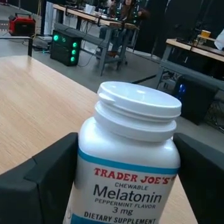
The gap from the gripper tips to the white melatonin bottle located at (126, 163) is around 0.024 metres.
